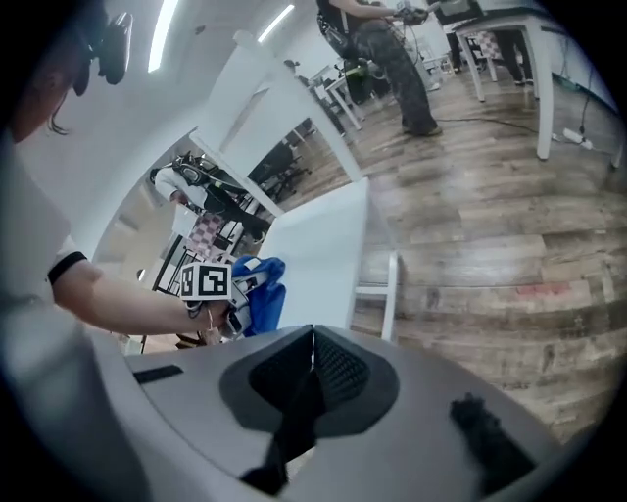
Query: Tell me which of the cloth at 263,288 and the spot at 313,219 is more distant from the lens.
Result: The spot at 313,219.
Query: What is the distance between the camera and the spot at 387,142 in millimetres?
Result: ~1149 millimetres.
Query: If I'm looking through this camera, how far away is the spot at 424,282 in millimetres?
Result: ~497 millimetres.
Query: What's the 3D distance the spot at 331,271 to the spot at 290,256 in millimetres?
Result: ~147 millimetres.
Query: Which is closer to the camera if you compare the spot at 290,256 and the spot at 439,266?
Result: The spot at 290,256.
